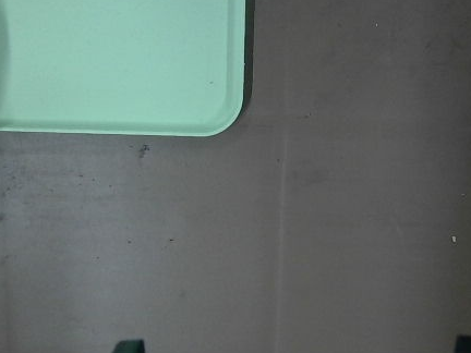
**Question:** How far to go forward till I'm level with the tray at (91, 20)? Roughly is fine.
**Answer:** Approx. 0.27 m

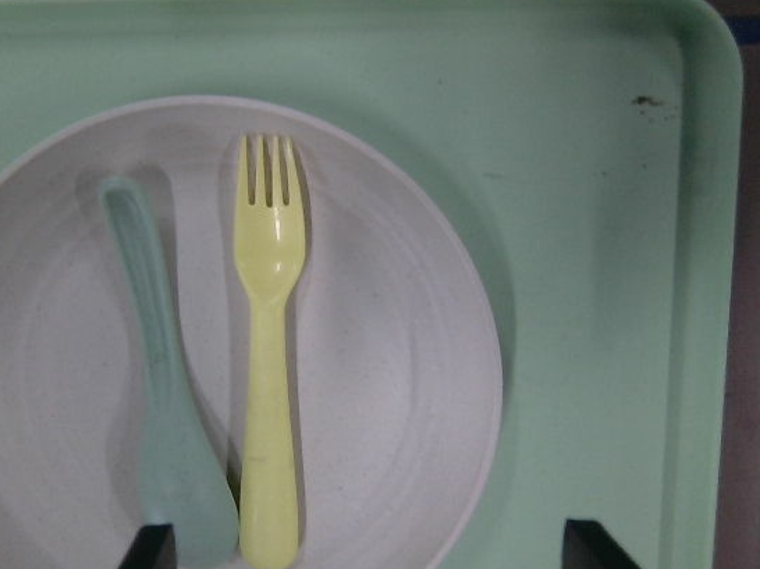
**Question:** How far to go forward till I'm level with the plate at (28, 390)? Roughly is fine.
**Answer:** Approx. 0.08 m

